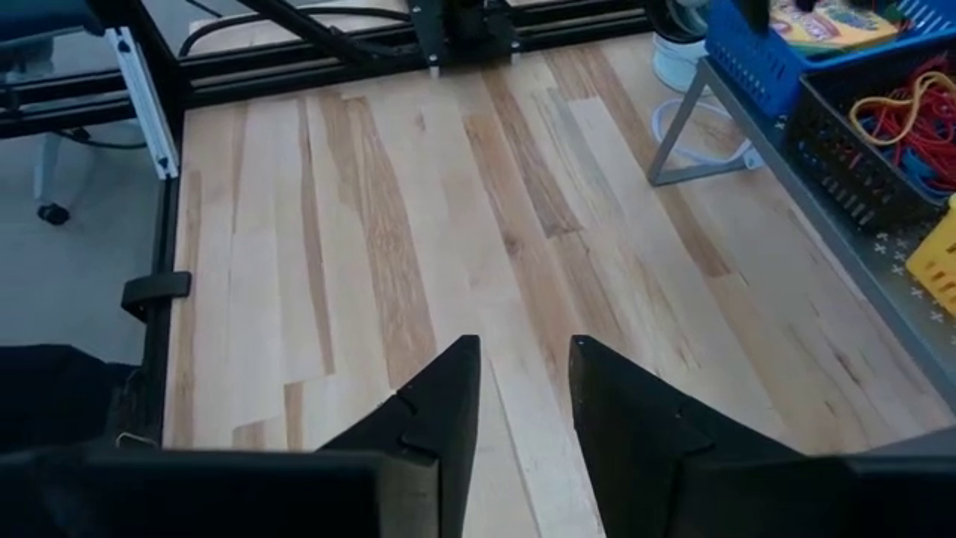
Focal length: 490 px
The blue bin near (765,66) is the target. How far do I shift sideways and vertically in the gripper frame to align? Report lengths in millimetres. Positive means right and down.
189, -73
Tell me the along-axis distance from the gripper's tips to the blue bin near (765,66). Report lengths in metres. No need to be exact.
0.27
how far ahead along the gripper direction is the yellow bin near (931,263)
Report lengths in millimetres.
160
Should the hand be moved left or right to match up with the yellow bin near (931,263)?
right
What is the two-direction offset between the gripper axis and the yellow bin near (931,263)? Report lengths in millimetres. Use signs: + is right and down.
244, 35
